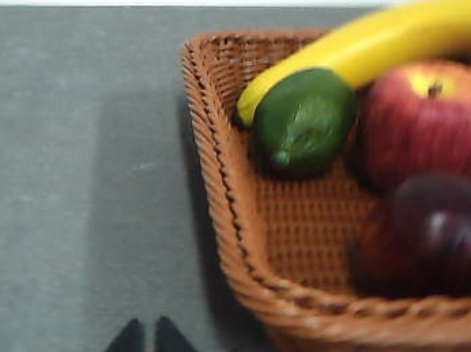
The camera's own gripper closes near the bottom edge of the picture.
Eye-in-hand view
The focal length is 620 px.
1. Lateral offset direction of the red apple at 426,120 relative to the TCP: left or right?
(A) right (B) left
(A) right
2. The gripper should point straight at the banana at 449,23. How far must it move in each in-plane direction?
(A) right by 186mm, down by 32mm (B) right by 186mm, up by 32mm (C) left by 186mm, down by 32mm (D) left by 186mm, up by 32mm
(B) right by 186mm, up by 32mm
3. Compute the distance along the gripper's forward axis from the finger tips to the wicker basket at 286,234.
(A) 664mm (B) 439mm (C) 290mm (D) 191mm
(D) 191mm
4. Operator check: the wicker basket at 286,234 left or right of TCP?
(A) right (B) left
(A) right
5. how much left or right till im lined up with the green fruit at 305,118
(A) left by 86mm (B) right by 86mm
(B) right by 86mm
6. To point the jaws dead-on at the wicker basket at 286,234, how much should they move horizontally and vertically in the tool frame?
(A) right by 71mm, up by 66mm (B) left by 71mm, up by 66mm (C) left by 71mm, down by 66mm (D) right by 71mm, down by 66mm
(D) right by 71mm, down by 66mm
